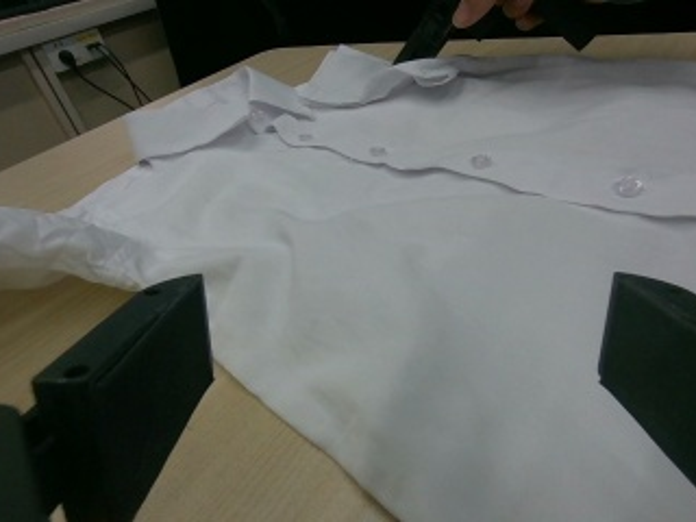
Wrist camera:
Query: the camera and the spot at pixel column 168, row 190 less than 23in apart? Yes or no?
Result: Yes.
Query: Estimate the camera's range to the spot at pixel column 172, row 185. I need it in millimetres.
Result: Around 320mm.
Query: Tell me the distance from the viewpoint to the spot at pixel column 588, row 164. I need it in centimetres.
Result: The spot at pixel column 588, row 164 sits about 24.2cm away.
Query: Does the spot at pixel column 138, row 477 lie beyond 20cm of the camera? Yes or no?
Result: No.
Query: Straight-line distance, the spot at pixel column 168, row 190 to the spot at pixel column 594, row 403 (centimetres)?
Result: Straight line: 27.9cm.
